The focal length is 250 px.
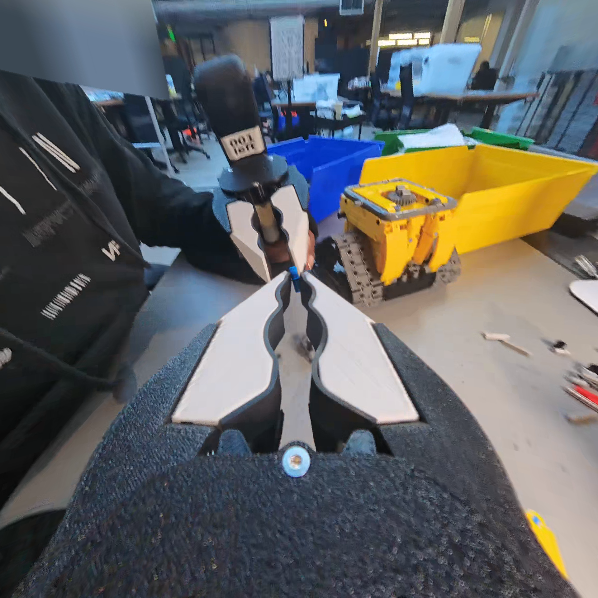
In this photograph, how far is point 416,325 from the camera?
0.922ft

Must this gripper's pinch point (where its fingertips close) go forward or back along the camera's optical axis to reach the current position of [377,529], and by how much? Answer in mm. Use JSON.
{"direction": "back", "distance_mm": 110}

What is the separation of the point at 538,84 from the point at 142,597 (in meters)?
6.317

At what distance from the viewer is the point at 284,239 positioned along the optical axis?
29.1 centimetres

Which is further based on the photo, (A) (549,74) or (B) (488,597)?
(A) (549,74)

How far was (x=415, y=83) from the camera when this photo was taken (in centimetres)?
345.9

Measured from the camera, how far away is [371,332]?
0.300 ft

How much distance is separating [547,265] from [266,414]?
47.4 centimetres

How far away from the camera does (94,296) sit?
9.89 inches

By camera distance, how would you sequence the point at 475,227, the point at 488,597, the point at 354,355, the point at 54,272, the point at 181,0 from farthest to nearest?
the point at 181,0
the point at 475,227
the point at 54,272
the point at 354,355
the point at 488,597

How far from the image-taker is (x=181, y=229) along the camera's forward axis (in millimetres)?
388

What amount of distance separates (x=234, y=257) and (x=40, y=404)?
250mm

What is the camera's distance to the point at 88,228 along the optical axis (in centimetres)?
26.0

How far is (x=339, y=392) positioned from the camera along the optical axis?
70mm

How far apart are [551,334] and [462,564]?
1.078 ft

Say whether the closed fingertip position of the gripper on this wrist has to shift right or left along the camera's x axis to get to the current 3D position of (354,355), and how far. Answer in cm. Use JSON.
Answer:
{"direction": "right", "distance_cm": 1.8}

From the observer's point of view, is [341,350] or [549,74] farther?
[549,74]

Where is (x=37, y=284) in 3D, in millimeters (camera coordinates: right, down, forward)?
(-218, -12, 209)

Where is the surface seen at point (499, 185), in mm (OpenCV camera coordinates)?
(401, -227, 501)

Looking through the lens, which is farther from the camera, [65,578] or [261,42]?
[261,42]

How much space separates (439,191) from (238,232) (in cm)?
51.2

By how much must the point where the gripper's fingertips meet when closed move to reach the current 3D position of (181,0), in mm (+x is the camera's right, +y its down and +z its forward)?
(-2068, -5230, 4260)

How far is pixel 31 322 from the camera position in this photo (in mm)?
201

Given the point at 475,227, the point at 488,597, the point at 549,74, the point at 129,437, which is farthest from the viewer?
the point at 549,74

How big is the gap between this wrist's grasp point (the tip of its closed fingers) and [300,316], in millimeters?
149

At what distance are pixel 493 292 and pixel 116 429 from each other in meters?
0.391

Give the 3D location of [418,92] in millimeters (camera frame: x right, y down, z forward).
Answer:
(1566, -2710, 3290)
